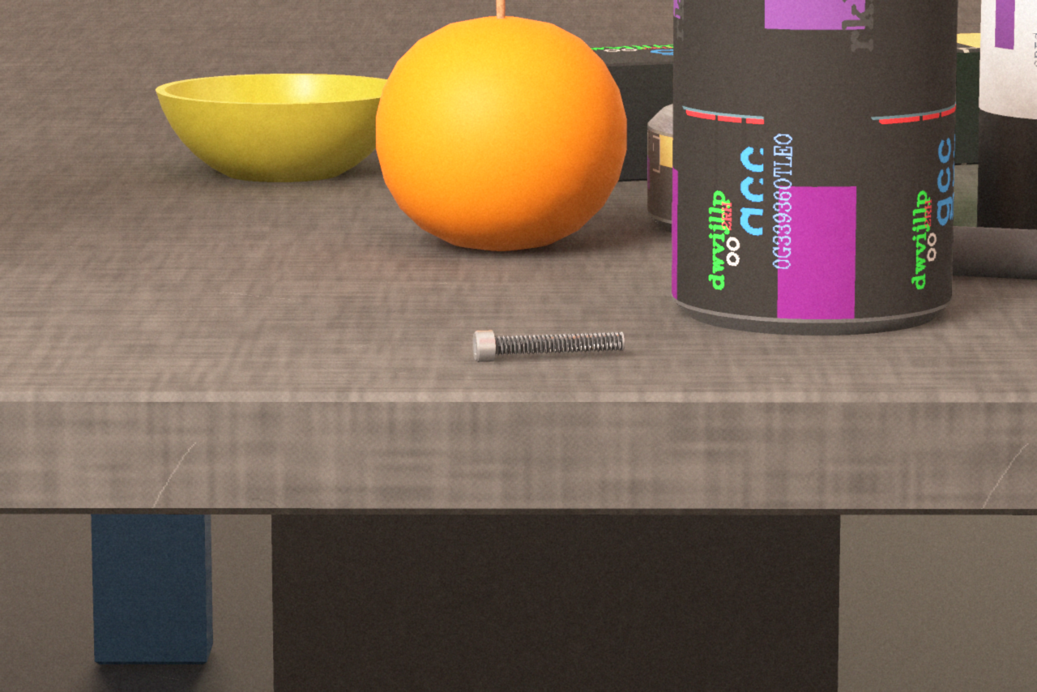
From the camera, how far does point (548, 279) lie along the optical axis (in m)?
1.050

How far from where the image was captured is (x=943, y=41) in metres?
0.965

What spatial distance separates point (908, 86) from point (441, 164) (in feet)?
0.536

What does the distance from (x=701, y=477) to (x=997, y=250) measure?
182 mm

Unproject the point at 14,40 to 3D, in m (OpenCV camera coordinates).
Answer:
(-0.223, -0.135, 1.659)

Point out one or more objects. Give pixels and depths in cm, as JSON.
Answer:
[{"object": "bowl", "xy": [275, 127], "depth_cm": 121.0}]

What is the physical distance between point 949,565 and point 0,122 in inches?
106.03

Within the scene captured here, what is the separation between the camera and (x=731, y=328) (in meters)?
0.974

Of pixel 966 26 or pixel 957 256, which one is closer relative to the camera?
pixel 957 256

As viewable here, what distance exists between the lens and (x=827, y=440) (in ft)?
2.933

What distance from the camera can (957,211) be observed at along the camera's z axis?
3.843ft

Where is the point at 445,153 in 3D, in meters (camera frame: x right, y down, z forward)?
(-0.021, -0.055, 1.064)

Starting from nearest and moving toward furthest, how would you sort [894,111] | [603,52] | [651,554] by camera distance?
[894,111] → [603,52] → [651,554]

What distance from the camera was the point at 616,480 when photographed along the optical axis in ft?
2.941

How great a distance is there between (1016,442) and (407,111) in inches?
9.80

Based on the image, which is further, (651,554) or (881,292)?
(651,554)

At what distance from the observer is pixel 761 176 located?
957mm

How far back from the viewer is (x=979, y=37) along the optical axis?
1.301 meters
